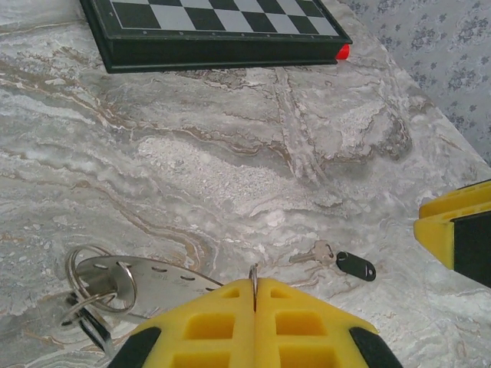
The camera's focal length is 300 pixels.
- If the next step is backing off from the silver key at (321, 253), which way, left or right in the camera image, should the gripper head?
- Left
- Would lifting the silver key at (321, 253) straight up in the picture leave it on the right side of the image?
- Yes
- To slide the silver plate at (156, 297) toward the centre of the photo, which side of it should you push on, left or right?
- Left
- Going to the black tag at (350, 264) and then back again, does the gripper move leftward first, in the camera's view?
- No
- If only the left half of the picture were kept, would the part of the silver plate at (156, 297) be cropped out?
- No
